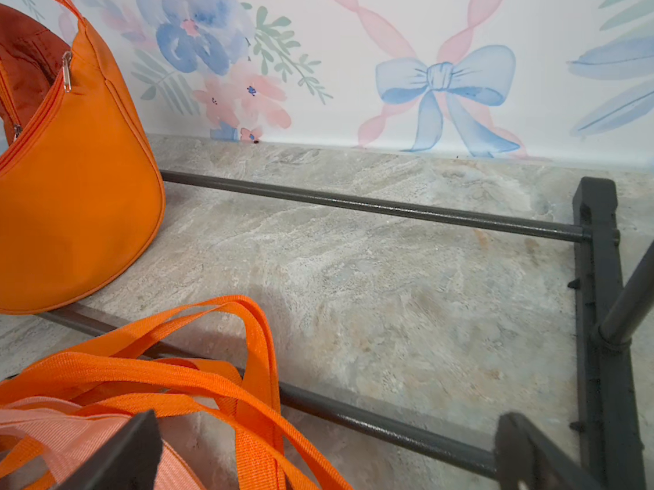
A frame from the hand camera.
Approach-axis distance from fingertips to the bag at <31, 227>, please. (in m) roughly 0.25 m
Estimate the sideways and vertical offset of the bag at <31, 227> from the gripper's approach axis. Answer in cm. 28 cm to the left and 9 cm down
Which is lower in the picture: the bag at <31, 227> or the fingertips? the fingertips
